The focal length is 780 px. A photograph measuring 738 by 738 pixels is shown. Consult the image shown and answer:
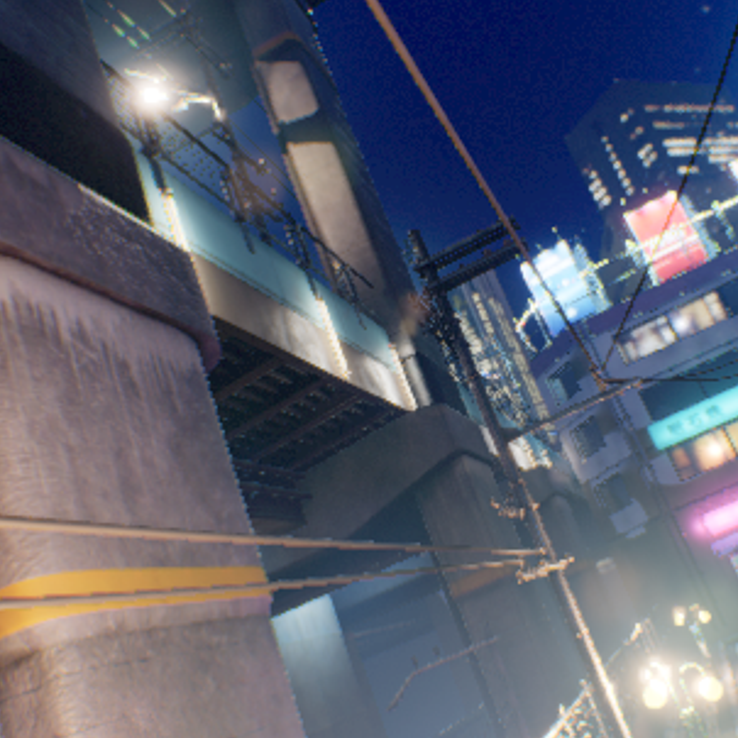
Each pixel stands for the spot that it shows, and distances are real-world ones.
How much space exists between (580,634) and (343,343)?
861cm

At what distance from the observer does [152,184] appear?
480 inches

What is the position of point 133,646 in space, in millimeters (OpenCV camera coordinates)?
(-1789, 2175, 6348)

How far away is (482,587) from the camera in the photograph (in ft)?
60.0

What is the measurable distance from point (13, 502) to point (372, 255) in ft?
53.3

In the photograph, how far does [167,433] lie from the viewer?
317 inches

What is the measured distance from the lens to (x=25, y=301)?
7105 millimetres

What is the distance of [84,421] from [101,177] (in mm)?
3475

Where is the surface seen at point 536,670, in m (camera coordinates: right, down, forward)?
(3.91, 6.97, 17.45)

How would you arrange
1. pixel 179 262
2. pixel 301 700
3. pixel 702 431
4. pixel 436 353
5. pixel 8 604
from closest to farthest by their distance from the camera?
pixel 8 604 < pixel 179 262 < pixel 436 353 < pixel 301 700 < pixel 702 431

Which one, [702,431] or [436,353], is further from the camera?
[702,431]

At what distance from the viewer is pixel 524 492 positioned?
37.3 ft

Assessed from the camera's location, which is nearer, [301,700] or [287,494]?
[287,494]

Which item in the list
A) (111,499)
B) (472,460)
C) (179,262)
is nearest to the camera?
(111,499)

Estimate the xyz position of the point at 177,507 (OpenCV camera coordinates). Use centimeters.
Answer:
(-174, 131, 762)

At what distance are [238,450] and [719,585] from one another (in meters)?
24.0

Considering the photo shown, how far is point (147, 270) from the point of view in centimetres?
907

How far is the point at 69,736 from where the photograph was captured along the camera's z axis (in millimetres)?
5619

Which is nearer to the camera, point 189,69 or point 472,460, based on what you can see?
point 472,460

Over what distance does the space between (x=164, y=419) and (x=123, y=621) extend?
231 centimetres

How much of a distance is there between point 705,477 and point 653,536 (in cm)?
353

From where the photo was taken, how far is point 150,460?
7588mm

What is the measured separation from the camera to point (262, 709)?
24.3 ft
